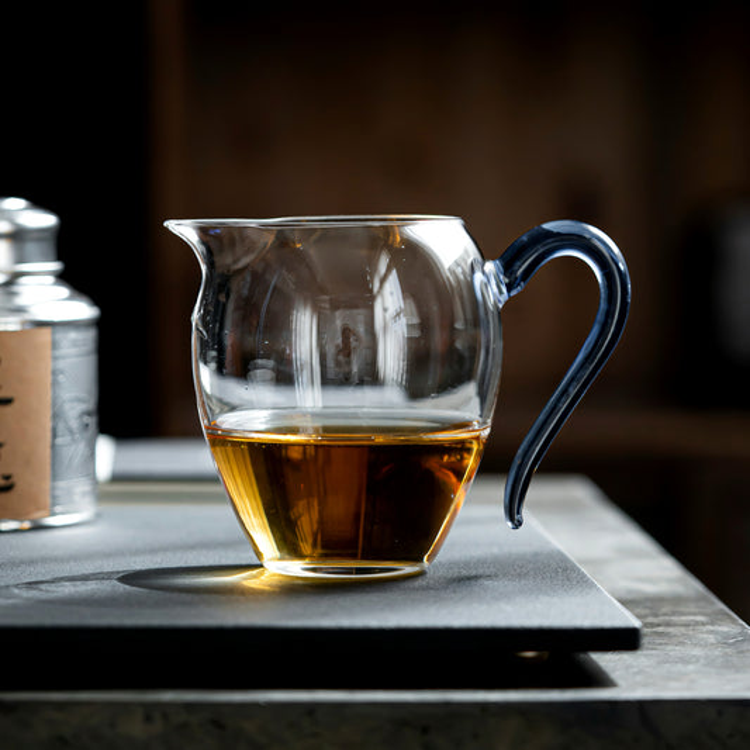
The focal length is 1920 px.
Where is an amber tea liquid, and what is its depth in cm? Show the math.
Position in the image: (346, 488)
Endpoints: (228, 491), (467, 488)
Apparent size = √((467 - 228)² + (491 - 488)²) = 239 px
Actual size ≈ 6.4 cm
Distance from the camera = focal length · actual size / apparent size = 1920 · 6.4 / 239 = 51.4 cm
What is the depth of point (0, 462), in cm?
57.1
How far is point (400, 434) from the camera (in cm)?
51.2
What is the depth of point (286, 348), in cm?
51.0
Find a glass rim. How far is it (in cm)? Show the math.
Position in the image: (320, 220)
Endpoints: (165, 225), (460, 220)
Apparent size = √((460 - 165)² + (225 - 220)²) = 295 px
Actual size ≈ 7.9 cm
Distance from the camera = focal length · actual size / apparent size = 1920 · 7.9 / 295 = 51.4 cm
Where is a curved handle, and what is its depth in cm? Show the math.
Position in the image: (593, 345)
Endpoints: (517, 528), (581, 224)
Apparent size = √((581 - 517)² + (528 - 224)²) = 311 px
Actual size ≈ 8.4 cm
Distance from the camera = focal length · actual size / apparent size = 1920 · 8.4 / 311 = 51.9 cm
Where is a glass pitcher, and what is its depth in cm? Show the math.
Position in the image: (369, 376)
Endpoints: (217, 465), (605, 237)
Apparent size = √((605 - 217)² + (465 - 237)²) = 450 px
Actual size ≈ 12.0 cm
Distance from the camera = focal length · actual size / apparent size = 1920 · 12.0 / 450 = 51.2 cm
